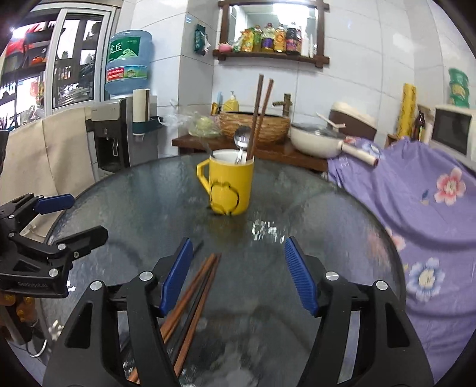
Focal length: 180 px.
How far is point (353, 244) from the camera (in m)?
0.291
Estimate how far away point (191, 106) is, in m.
1.015
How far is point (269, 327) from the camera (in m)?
0.165
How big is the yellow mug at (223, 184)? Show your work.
Actual size ~ 13.4 cm
Edge pixels: (220, 213), (227, 149)
Size in the image = sqrt((227 - 220)**2 + (213 - 149)**2) = 64 px
